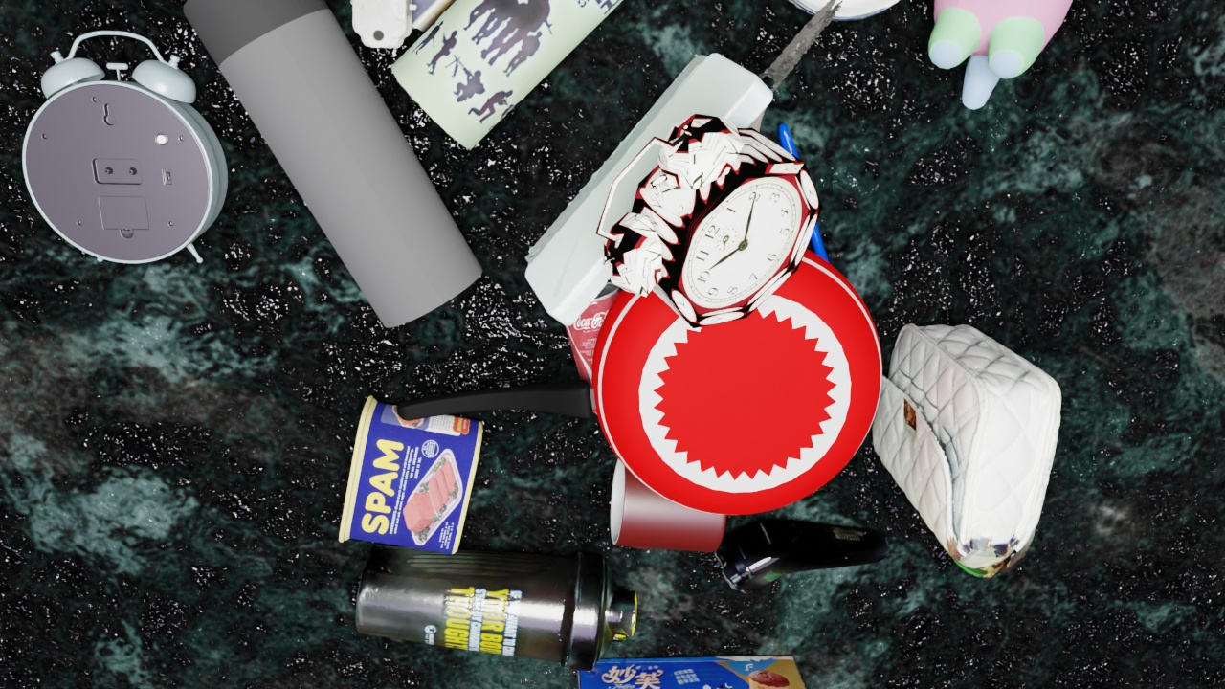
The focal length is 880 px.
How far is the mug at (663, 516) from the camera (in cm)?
72.8
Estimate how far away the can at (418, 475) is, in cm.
70.1
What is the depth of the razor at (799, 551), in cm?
76.2
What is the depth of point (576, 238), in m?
0.58
